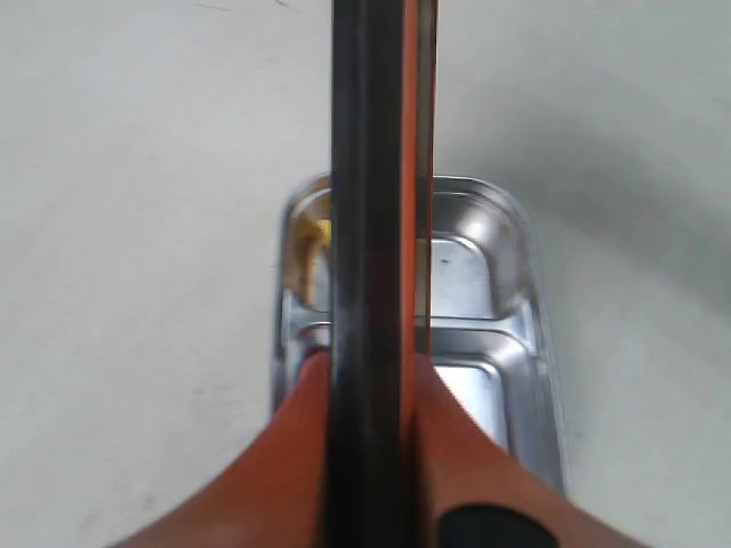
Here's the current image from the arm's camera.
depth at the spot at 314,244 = 0.378 m
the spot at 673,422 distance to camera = 0.357 m
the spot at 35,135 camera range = 0.407 m
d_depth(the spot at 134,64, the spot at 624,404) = 0.074 m
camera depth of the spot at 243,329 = 0.365 m
